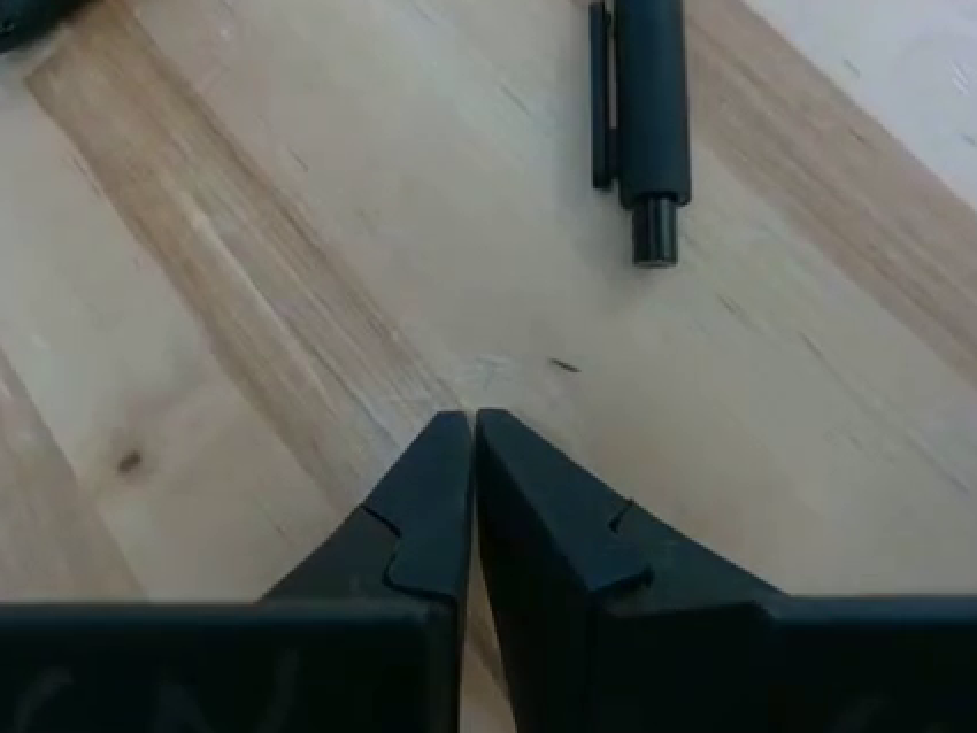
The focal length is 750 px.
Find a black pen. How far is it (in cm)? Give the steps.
Position in the image: (640, 150)
Opposite edges: (595, 91), (687, 87)
Span in the image = √((687 − 595)² + (91 − 87)²) = 92 px
Real span ≈ 1.3 cm
Distance from the camera = focal length × real span / span in the image = 750 × 1.3 / 92 = 10.6 cm
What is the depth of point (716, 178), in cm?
11.2
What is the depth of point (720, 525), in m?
0.10
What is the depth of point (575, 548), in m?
0.07
